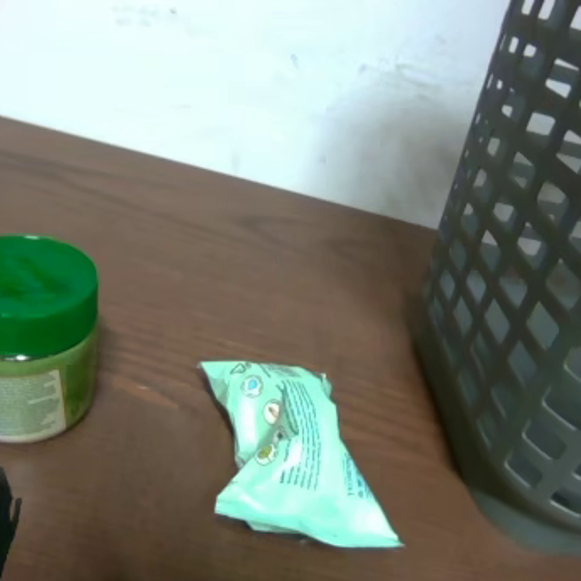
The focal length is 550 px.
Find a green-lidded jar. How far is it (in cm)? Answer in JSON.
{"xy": [19, 279], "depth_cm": 24.3}
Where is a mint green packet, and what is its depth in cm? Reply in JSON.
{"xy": [296, 490], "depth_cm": 24.0}
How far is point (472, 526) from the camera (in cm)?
29.7
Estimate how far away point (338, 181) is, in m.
0.603
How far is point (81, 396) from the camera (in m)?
0.276
